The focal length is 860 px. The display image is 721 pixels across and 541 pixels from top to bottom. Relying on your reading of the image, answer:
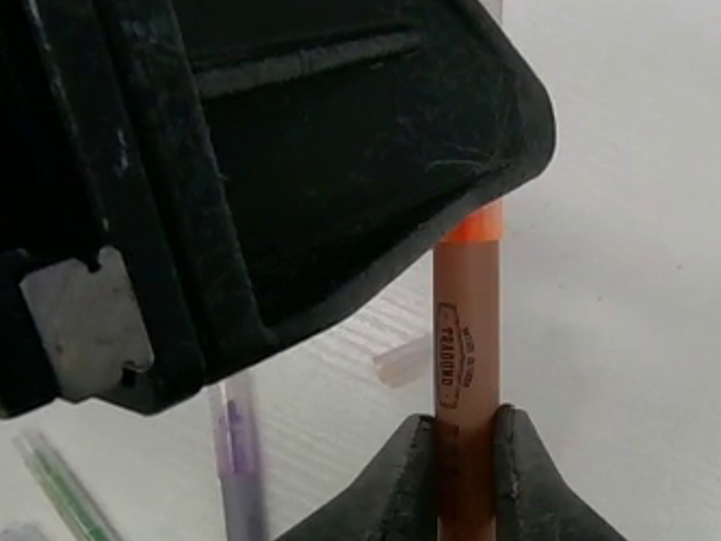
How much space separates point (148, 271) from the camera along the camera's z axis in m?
0.075

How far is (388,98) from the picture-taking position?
0.107 meters

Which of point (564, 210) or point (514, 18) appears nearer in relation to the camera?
point (564, 210)

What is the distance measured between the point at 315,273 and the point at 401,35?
33 mm

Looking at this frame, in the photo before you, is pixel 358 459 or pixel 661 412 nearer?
pixel 661 412

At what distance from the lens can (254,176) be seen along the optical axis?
94 millimetres

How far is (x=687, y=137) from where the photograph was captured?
0.287 m

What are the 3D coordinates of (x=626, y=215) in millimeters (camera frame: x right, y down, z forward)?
(91, -19, 286)

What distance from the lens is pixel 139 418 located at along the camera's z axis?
31.1 centimetres

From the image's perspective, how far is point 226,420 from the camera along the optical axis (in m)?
0.300

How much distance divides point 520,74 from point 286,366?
0.639 ft

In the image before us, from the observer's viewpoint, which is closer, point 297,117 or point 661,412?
point 297,117

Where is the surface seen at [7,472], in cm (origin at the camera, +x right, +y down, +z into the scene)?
(-12.3, 7.2, 31.8)

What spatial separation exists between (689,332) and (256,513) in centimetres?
15.6

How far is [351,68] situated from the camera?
10.2cm

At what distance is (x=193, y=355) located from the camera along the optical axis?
0.078 meters

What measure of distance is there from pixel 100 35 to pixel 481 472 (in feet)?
0.302

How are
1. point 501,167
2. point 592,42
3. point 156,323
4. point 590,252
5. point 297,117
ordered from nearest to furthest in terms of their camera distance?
point 156,323, point 297,117, point 501,167, point 590,252, point 592,42

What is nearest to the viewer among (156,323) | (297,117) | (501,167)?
(156,323)

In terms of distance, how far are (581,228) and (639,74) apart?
0.061 m

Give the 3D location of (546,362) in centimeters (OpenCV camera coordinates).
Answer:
(6.2, 3.1, 27.9)

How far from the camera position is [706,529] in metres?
0.251

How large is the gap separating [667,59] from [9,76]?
0.270 metres
